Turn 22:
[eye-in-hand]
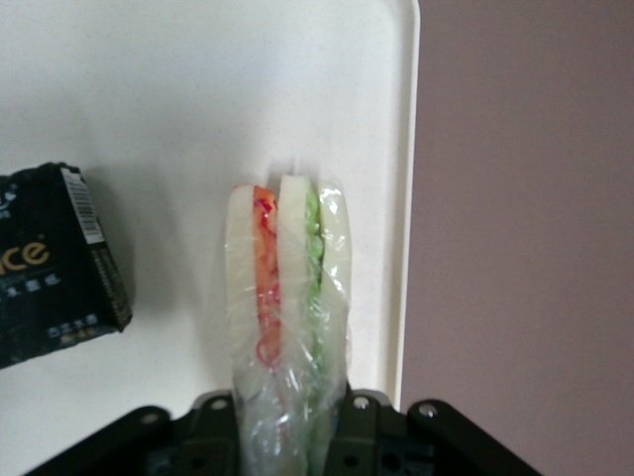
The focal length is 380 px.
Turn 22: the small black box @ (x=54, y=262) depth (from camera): 149 mm
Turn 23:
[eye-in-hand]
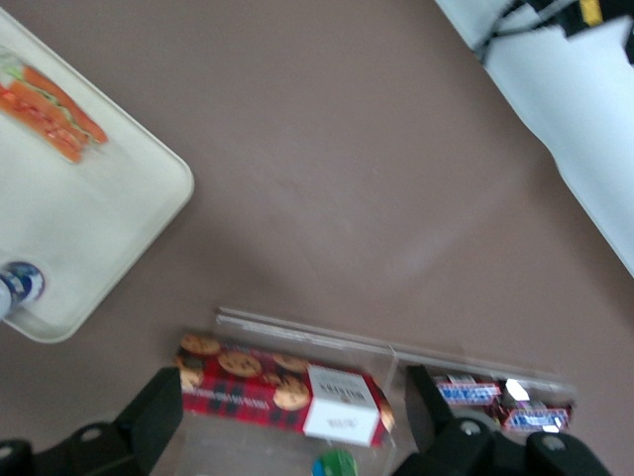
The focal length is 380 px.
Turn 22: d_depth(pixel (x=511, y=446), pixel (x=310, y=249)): 90 mm
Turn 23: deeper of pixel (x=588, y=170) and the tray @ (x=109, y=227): Pixel (x=588, y=170)
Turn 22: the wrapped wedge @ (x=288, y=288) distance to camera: 137 mm
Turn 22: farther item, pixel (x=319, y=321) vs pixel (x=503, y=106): Pixel (x=503, y=106)
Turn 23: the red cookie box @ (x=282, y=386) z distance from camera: 396 mm
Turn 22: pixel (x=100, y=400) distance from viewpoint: 183 mm
